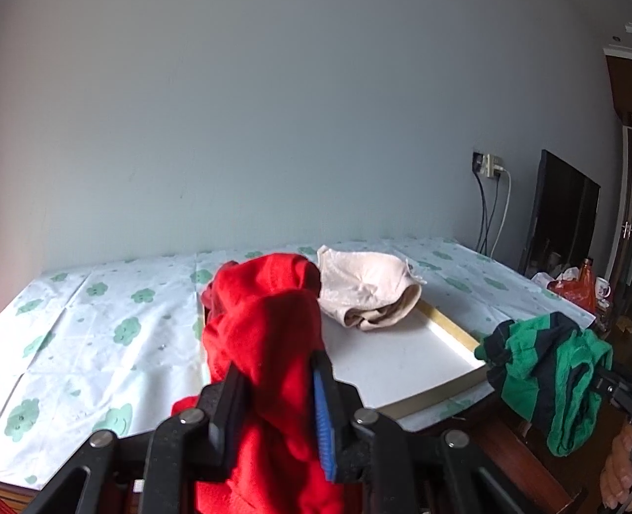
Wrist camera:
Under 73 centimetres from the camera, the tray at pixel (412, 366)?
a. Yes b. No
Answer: a
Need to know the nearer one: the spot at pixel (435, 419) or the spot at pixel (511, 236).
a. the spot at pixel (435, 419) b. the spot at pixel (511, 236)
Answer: a
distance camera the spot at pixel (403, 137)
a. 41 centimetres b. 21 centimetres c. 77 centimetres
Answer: c
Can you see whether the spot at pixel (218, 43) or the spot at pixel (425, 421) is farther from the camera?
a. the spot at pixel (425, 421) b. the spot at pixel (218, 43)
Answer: b
